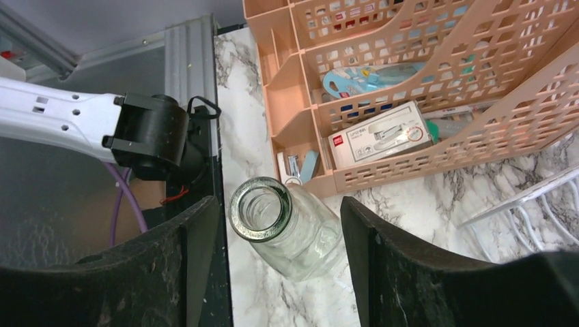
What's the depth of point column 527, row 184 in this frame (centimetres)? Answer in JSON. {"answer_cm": 34.3}
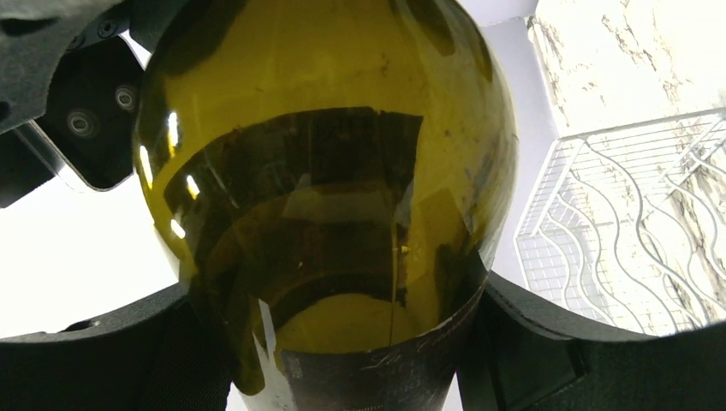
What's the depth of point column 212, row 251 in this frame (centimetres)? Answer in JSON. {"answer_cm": 7.2}
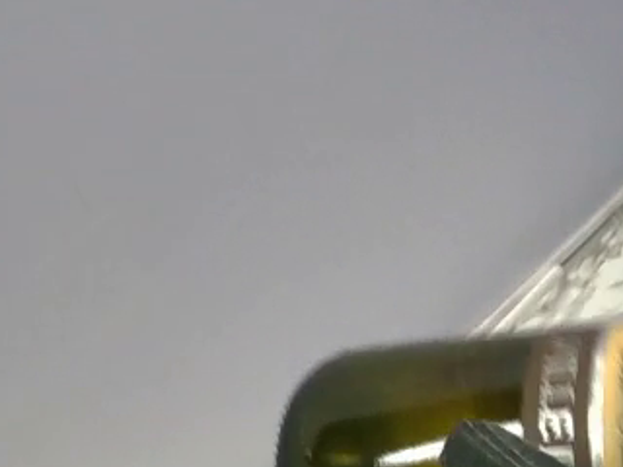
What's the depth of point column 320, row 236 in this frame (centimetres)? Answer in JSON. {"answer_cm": 69.6}
